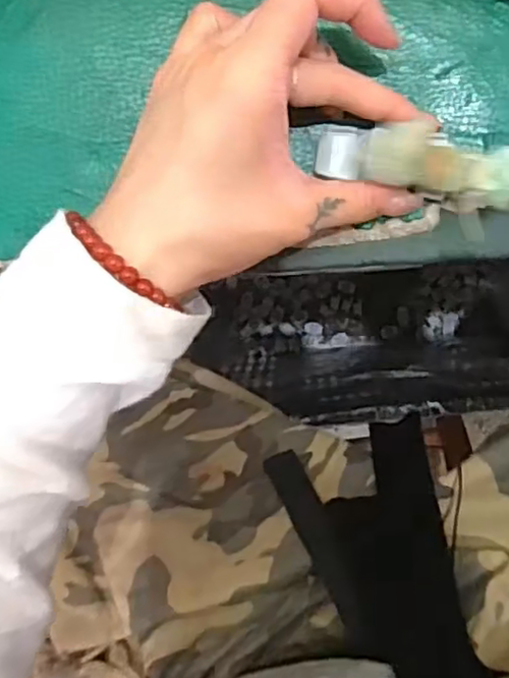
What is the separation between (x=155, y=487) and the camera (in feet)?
1.658

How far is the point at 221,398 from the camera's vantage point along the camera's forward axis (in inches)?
21.62

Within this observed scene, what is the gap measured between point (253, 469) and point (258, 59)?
36.9cm

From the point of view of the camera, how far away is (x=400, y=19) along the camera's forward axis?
0.251 metres

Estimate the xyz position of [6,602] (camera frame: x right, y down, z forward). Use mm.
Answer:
(-85, 90, 279)

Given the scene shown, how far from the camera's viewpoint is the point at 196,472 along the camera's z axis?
20.31 inches

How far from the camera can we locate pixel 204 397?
0.554 metres

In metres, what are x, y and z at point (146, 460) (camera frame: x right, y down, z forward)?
(-0.072, 0.080, 0.511)

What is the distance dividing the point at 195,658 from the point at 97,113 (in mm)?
350

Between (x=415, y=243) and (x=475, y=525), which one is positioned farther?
(x=475, y=525)

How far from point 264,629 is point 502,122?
347 millimetres

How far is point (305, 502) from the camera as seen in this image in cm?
50.3

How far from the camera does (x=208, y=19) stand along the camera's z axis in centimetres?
24.3

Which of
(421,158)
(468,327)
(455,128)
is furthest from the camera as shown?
(468,327)

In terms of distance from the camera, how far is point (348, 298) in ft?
3.386

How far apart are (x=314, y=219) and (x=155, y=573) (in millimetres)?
325

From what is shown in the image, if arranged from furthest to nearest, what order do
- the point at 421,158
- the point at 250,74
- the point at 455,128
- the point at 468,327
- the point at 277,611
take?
the point at 468,327 > the point at 277,611 > the point at 455,128 > the point at 421,158 > the point at 250,74

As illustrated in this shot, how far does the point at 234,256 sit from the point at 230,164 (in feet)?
0.107

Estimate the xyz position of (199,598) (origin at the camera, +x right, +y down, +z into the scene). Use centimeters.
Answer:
(-3.0, 16.0, 47.5)

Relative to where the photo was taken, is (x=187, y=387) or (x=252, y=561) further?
(x=187, y=387)

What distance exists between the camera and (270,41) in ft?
0.666

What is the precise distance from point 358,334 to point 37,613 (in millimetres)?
798

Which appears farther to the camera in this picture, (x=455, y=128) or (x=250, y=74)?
(x=455, y=128)
